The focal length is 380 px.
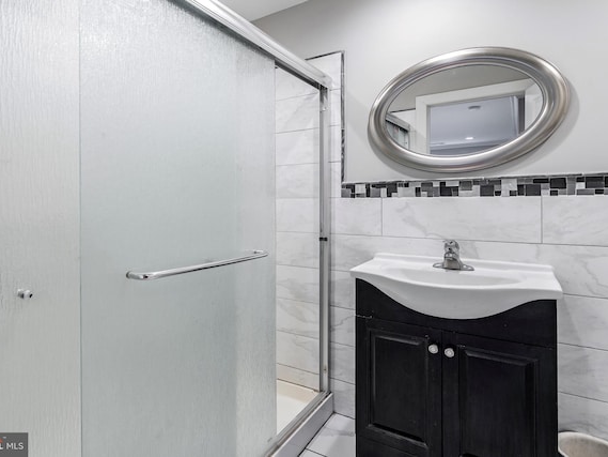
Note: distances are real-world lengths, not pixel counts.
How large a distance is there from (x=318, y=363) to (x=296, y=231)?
72 cm

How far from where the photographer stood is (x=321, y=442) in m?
1.83

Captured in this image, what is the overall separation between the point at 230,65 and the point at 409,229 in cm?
106

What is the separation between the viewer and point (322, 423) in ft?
6.39

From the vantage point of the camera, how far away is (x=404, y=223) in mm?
1825

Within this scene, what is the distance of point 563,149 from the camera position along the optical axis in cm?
151

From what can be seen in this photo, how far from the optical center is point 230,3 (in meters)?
2.07

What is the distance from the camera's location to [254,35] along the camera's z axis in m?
1.44

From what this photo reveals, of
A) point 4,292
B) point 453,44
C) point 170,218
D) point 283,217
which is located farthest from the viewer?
point 283,217

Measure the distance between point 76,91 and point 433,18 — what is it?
1.53m

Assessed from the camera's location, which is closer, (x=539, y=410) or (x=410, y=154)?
(x=539, y=410)

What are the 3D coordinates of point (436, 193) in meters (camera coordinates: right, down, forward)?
(0.60, -0.16, 1.75)

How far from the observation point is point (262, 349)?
1583mm

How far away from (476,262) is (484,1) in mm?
1105

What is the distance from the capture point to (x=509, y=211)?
5.27 feet

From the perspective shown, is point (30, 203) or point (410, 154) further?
point (410, 154)

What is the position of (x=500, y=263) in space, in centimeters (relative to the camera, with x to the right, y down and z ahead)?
(82, 15, 162)

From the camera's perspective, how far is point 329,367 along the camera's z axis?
205 centimetres

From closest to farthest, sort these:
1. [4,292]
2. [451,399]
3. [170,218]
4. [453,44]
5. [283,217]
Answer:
[4,292] → [170,218] → [451,399] → [453,44] → [283,217]

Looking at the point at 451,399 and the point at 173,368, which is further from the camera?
the point at 451,399

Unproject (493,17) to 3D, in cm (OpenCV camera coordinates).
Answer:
(79, -88, 162)

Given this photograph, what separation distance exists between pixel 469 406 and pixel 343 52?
66.1 inches

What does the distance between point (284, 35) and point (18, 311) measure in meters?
1.90
